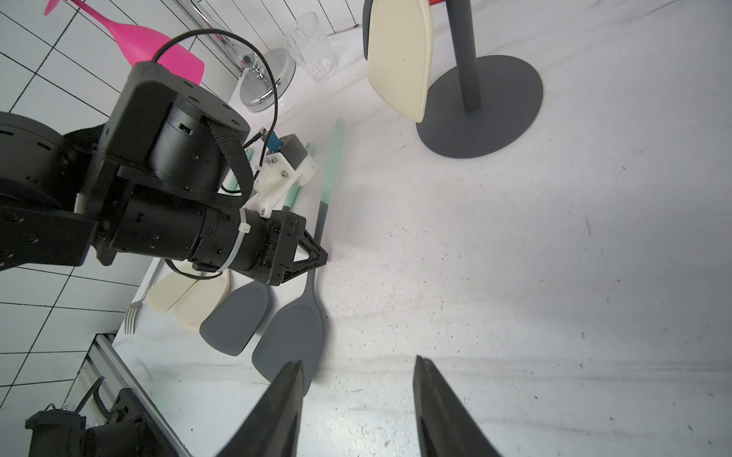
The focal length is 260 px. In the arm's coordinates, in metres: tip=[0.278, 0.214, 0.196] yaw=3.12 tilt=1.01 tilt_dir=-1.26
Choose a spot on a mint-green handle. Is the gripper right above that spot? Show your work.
Mint-green handle: at (339, 129)
Spot straight below the gripper: (443, 370)
Error right in the picture: about -0.118 m
Error up in the picture: about 0.326 m
Picture right, in the arm's axes = (cos(yaw), sin(yaw)) = (cos(3.12), sin(3.12)) = (-1.000, 0.022)
Picture up, in the arm's axes = (-sin(yaw), cos(yaw)) = (-0.022, -1.000)
Move = error right * picture right + error up * picture up = -0.118 * (-1.000, 0.022) + 0.326 * (-0.022, -1.000) = (0.111, -0.329) m
New position = tip + move = (0.278, 0.214) + (0.111, -0.329) = (0.389, -0.115) m
Distance to move = sqrt(0.111^2 + (-0.329)^2) = 0.347 m
Lined up (within 0.02 m)? 0.347 >= 0.02, so no
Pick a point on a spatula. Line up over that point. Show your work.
Spatula: at (293, 337)
Spot straight below the gripper: (443, 370)
Error right in the picture: about -0.172 m
Error up in the picture: about 0.031 m
Picture right, in the arm's axes = (cos(yaw), sin(yaw)) = (cos(3.12), sin(3.12)) = (-1.000, 0.022)
Picture up, in the arm's axes = (-sin(yaw), cos(yaw)) = (-0.022, -1.000)
Move = error right * picture right + error up * picture up = -0.172 * (-1.000, 0.022) + 0.031 * (-0.022, -1.000) = (0.171, -0.035) m
New position = tip + move = (0.278, 0.214) + (0.171, -0.035) = (0.449, 0.179) m
Distance to move = sqrt(0.171^2 + (-0.035)^2) = 0.175 m
Lined up to begin with (within 0.02 m)? 0.175 >= 0.02, so no
